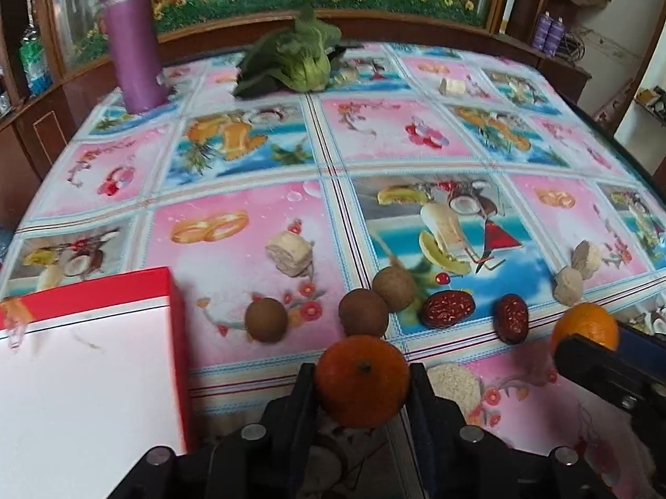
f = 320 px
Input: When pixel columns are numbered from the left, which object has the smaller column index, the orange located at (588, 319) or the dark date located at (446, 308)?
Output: the dark date
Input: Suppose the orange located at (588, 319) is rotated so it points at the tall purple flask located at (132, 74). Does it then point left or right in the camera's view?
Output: left
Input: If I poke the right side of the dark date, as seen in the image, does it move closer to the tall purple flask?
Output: yes
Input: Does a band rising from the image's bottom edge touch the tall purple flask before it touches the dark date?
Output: no
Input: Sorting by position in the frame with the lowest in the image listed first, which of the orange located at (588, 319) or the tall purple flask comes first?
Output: the orange
